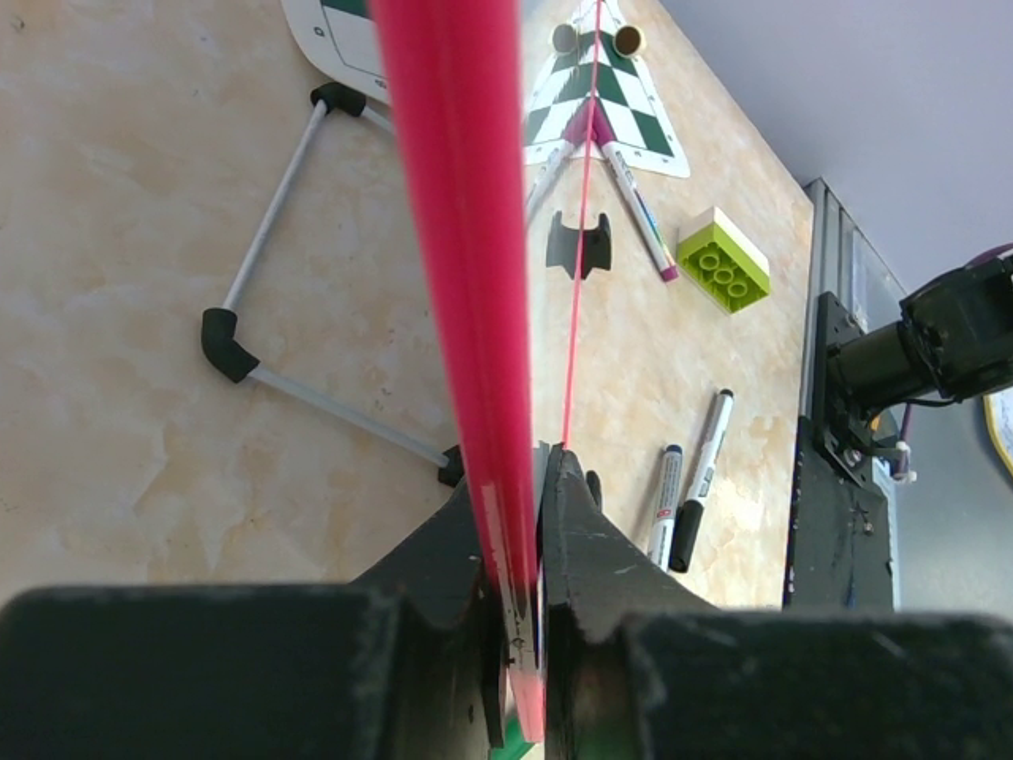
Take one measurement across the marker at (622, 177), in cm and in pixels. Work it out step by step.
Actual size ≈ 12.2 cm
Endpoints: (595, 118), (671, 280)
Size in pixels = sqrt((671 - 595)^2 + (280 - 118)^2) = 179 px
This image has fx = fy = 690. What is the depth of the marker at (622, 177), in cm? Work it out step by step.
Depth = focal length * actual size / size in pixels = 690 * 12.2 / 179 = 47.0 cm
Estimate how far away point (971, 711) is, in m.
0.031
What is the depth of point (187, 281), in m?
0.231
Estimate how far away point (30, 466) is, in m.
0.182
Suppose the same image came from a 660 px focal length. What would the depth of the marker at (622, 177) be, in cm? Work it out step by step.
Depth = focal length * actual size / size in pixels = 660 * 12.2 / 179 = 45.0 cm
